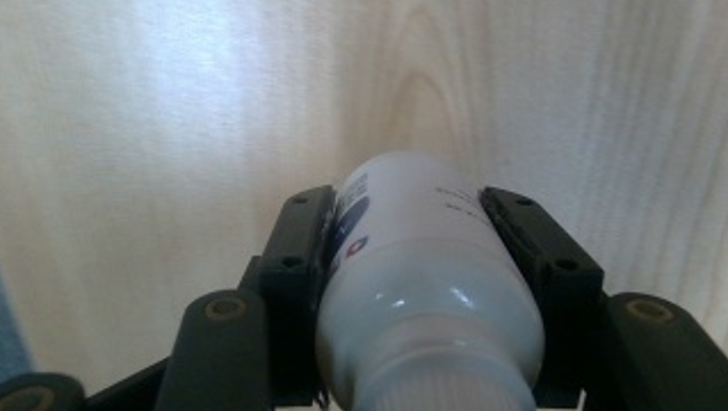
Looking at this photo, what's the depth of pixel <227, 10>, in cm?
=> 11.8
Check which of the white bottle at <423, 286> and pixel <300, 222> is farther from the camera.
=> pixel <300, 222>
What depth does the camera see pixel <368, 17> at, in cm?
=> 12.0
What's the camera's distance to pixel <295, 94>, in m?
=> 0.127
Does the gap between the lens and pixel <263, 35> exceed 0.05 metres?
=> yes
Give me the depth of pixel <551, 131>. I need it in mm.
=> 132
